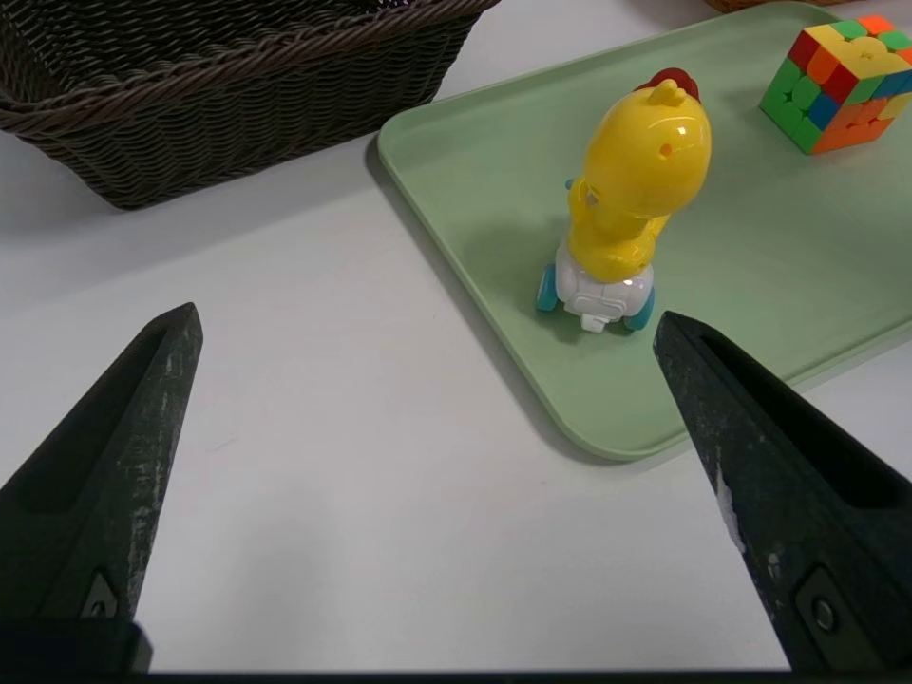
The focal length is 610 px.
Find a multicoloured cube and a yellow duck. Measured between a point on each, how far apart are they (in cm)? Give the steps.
Multicoloured cube: at (855, 72), depth ≈ 35.1 cm
Yellow duck: at (639, 181), depth ≈ 25.0 cm
Gap in the image plane ≈ 19.3 cm
Depth gap = 35.1 - 25.0 = 10.1 cm
Straight-line distance = √(gap in the image plane² + depth gap²) = √(19.3² + 10.1²) = 21.8 cm
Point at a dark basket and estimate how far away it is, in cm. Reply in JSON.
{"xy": [166, 93], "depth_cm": 28.8}
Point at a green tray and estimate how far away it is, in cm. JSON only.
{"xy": [821, 257], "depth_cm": 34.8}
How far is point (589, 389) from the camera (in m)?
0.306
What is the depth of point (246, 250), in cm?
36.1
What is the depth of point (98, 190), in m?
0.361
